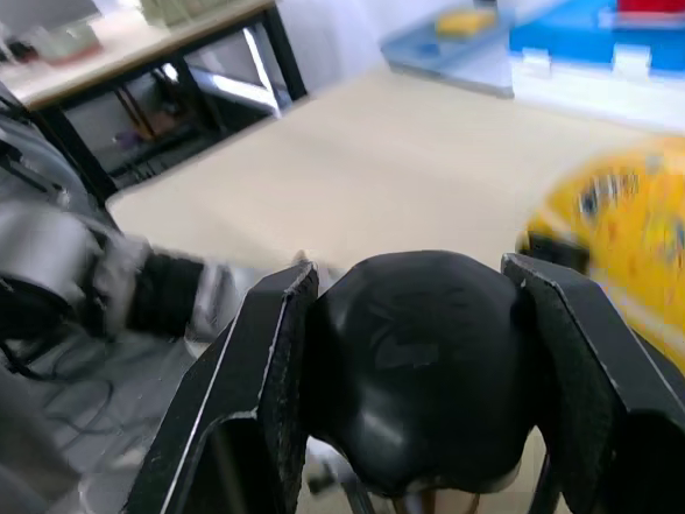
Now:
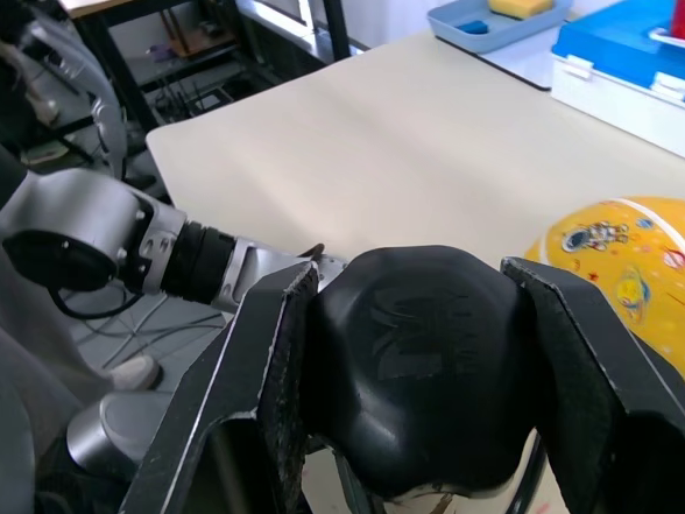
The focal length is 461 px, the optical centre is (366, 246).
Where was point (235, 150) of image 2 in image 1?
[205, 203]
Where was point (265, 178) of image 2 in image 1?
[239, 224]
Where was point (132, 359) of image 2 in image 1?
[125, 453]
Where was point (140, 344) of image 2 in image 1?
[132, 436]
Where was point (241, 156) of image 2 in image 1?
[212, 208]
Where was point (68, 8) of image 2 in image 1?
[26, 104]
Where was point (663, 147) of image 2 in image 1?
[638, 123]
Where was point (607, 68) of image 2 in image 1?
[564, 58]
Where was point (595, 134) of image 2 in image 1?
[568, 124]
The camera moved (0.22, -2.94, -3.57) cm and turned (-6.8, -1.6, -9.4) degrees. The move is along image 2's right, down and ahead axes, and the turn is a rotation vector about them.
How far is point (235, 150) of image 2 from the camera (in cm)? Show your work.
Match in image 1: (205, 203)
Lens distortion: small
Corrected for the turn = (205, 203) rotated by (6.8, 1.6, 9.4) degrees = (230, 123)
Disparity in y = 123 - 150 = -27 px
Pixels from centre = 123 - 246 = -123 px
Depth = (focal length · move down - pixels from centre · move ahead) / disparity = (461 · (-2.94) - (-123) · (-3.57)) / (-27) = (-1355.34 - 439.11) / (-27) = -1794.45 / (-27) = 66.5 cm
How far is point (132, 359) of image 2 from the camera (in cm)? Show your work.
Match in image 1: (125, 453)
Lens distortion: small
Corrected for the turn = (125, 453) rotated by (6.8, 1.6, 9.4) degrees = (126, 350)
Disparity in y = 350 - 359 = -9 px, too small to triangulate
Estimated depth ≈ 120.0 cm
